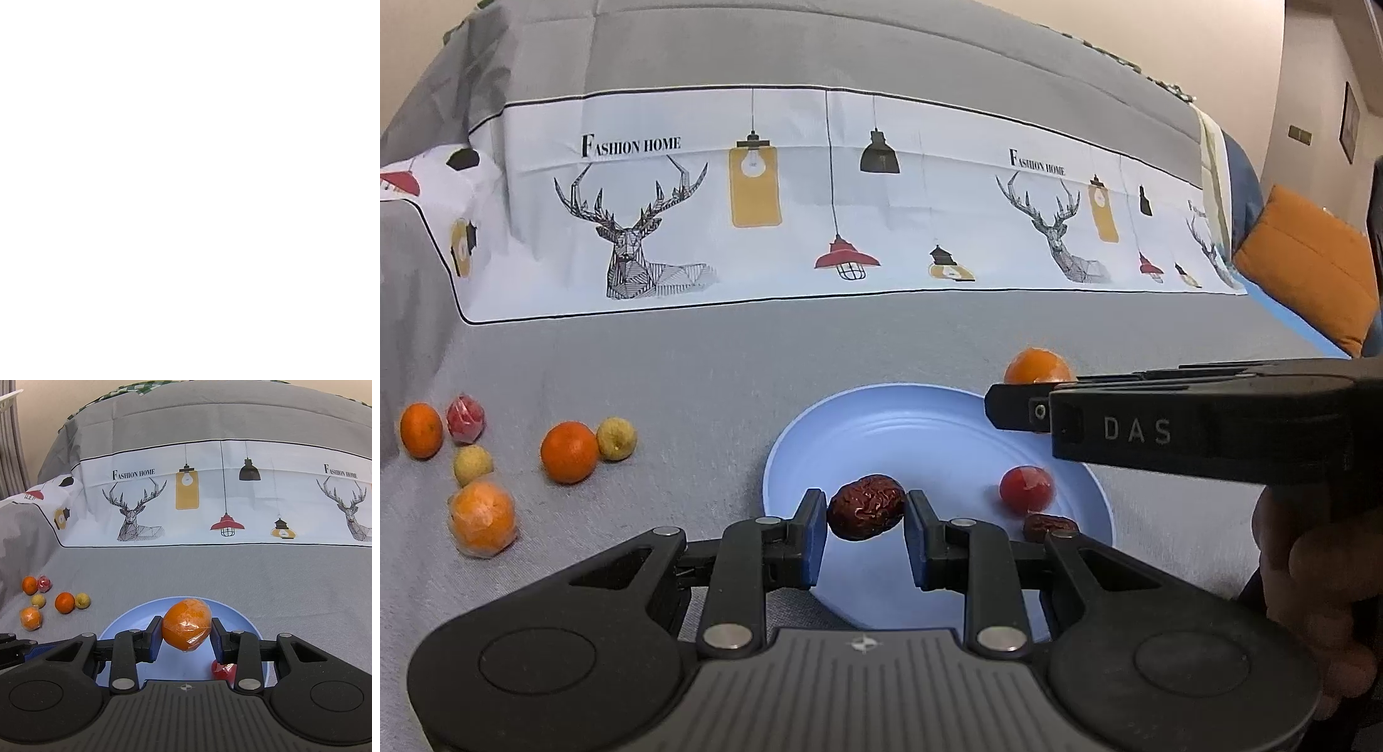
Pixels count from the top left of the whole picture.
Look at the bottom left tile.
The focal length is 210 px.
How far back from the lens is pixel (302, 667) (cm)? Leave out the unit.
6.0

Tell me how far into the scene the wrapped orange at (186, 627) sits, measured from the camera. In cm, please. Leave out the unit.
12.9

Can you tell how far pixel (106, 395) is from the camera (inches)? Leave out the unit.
21.1

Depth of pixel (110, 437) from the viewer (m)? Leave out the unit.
0.540

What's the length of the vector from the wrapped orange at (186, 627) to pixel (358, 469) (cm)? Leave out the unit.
70.8

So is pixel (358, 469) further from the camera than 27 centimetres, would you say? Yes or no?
yes

